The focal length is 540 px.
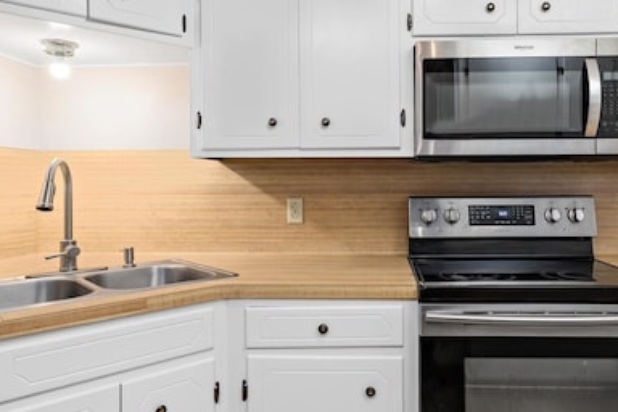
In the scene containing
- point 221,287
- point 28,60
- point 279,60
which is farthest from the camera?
point 28,60

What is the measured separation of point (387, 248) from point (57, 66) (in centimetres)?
150

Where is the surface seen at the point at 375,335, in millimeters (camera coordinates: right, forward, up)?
(210, 1646, -398)

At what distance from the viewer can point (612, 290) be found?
1506mm

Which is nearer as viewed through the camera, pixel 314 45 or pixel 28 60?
pixel 314 45

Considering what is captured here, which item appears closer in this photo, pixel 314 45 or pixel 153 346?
pixel 153 346

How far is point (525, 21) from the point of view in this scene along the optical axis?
72.4 inches

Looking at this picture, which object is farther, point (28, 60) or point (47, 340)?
point (28, 60)

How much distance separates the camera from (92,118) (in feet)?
8.04

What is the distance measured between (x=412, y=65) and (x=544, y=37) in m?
0.48

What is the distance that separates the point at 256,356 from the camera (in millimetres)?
1702

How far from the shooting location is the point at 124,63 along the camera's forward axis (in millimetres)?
2375

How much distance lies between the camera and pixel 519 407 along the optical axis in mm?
1556

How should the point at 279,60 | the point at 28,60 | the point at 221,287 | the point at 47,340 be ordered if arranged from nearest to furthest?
the point at 47,340 < the point at 221,287 < the point at 279,60 < the point at 28,60

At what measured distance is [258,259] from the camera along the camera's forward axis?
2.25 m

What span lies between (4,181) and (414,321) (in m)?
1.73

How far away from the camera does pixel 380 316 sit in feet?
5.41

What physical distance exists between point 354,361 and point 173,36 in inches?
51.1

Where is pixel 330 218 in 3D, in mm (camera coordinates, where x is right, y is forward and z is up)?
(101, 2316, -51)

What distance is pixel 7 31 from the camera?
1912 millimetres

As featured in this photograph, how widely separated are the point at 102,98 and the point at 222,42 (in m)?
0.73

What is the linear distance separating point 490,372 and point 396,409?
1.01 ft

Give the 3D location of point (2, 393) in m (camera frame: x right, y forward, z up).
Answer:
(-0.70, 1.34, -0.43)
